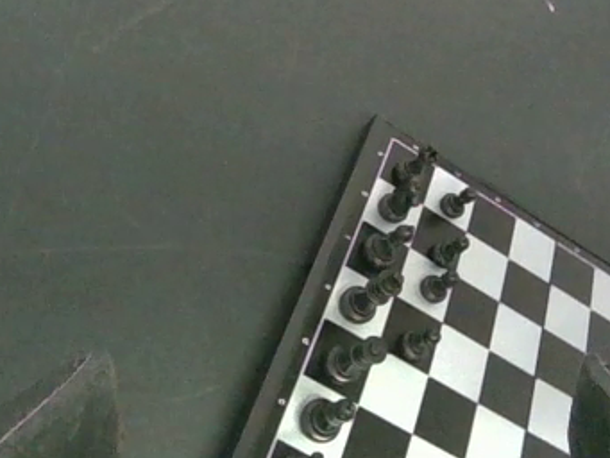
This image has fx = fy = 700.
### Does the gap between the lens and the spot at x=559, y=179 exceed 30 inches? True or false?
false

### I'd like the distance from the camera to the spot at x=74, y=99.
14.3 inches

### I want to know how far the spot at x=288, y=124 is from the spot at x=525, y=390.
7.9 inches

